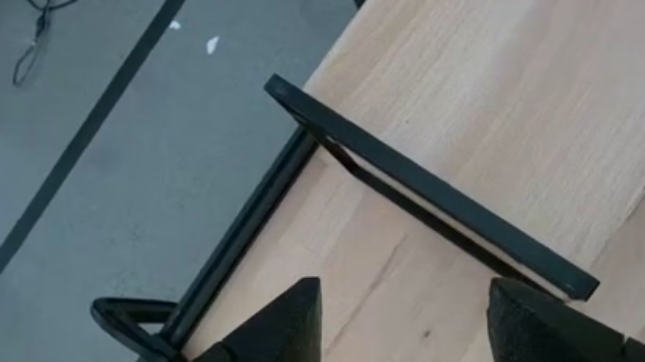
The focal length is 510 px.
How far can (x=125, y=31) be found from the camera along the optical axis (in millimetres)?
1755

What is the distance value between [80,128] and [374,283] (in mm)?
1553

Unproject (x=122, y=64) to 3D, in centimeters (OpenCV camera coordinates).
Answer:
(-65.5, -38.1, 172.3)

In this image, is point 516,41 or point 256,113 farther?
point 256,113

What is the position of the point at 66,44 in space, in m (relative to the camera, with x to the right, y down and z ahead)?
(-0.890, -0.475, 1.836)

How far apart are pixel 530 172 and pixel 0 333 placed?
5.926 ft

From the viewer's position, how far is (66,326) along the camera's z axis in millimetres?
1526

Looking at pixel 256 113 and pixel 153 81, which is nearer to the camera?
pixel 256 113

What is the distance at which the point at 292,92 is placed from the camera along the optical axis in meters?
0.289

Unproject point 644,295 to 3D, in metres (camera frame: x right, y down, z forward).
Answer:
(0.239, 0.085, 0.355)

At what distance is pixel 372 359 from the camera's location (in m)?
0.409

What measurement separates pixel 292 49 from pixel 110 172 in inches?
27.19

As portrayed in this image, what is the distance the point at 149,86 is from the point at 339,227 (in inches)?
54.35

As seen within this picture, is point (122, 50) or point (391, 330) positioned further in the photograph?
point (122, 50)

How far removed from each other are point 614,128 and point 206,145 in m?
1.362

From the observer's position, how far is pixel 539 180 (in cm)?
26.1

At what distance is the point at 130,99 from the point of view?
167.4 centimetres

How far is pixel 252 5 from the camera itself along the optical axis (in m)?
1.598

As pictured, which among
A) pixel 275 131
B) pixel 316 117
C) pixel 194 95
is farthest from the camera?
pixel 194 95

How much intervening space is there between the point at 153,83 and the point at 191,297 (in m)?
1.334

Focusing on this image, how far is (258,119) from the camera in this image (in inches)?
58.38

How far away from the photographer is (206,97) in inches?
61.80

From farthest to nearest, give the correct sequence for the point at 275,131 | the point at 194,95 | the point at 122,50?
the point at 122,50, the point at 194,95, the point at 275,131
